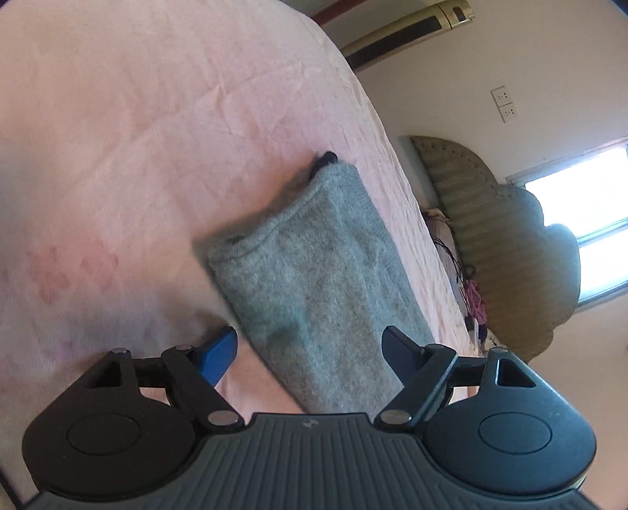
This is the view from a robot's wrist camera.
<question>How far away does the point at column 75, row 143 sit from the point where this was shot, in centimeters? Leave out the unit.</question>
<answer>9</answer>
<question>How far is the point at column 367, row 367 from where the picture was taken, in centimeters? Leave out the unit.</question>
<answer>20</answer>
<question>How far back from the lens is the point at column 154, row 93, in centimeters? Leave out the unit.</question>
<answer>13</answer>
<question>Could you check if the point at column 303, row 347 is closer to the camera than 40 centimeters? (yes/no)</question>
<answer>yes</answer>
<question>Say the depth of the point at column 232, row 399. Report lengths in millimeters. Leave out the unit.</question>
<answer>123</answer>
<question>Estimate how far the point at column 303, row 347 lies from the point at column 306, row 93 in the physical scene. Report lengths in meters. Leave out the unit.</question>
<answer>0.28</answer>
